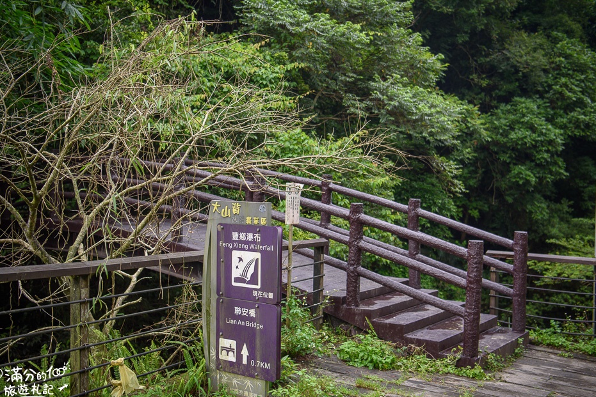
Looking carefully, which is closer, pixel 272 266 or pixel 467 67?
pixel 272 266

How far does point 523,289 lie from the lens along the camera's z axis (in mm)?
6147

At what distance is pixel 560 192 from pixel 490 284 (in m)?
13.8

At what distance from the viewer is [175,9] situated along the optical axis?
13.8 m

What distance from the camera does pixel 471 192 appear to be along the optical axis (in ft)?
59.8

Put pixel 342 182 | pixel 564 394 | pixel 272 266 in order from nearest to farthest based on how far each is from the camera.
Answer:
pixel 272 266
pixel 564 394
pixel 342 182

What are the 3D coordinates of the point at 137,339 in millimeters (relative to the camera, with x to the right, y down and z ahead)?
(-3108, 2748, 10238)

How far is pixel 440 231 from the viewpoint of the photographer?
54.3 feet

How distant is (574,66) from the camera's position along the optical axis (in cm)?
1692

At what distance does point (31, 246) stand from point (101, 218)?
2917 millimetres

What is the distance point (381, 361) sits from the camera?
526cm

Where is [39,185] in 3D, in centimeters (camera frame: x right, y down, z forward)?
(-423, -22, 863)

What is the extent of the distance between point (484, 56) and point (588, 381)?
15442mm

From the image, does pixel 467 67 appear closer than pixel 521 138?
No

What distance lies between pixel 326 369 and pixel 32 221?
318cm

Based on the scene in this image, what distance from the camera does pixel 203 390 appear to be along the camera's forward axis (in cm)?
372

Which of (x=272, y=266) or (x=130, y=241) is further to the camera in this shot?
(x=130, y=241)

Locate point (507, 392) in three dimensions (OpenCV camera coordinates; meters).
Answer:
(1.86, 1.73, 4.67)

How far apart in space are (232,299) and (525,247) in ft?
12.7

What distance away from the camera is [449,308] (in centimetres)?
562

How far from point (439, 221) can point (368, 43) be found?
7975mm

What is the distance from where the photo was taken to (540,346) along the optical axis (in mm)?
6675

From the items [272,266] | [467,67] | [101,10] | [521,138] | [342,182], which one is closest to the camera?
[272,266]
